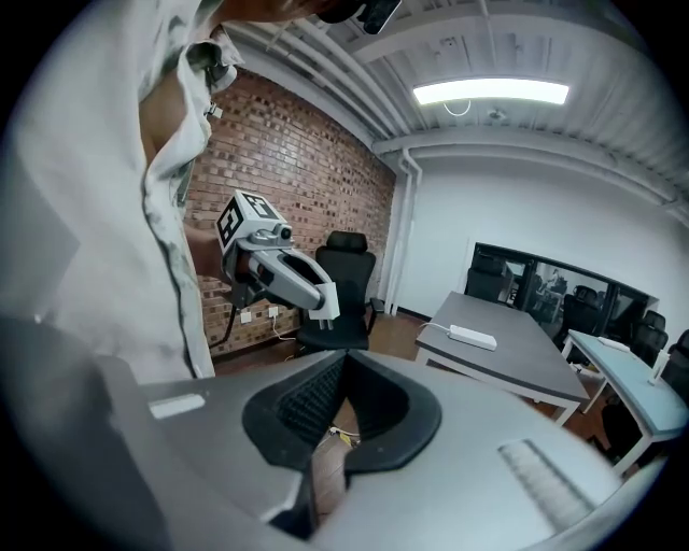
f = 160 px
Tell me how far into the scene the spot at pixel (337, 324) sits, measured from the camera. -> Approximately 3.7 feet.
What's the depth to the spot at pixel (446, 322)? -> Approximately 2.4 feet.
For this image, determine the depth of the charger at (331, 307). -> Approximately 0.6 feet.
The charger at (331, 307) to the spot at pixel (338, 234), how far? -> Approximately 3.8 feet.
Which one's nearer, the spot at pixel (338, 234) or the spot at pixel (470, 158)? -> The spot at pixel (338, 234).
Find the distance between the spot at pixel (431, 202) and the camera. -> Approximately 6.6 feet.
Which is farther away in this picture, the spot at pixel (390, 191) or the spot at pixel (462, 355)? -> The spot at pixel (390, 191).
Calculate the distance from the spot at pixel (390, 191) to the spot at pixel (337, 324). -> Approximately 6.9 feet.
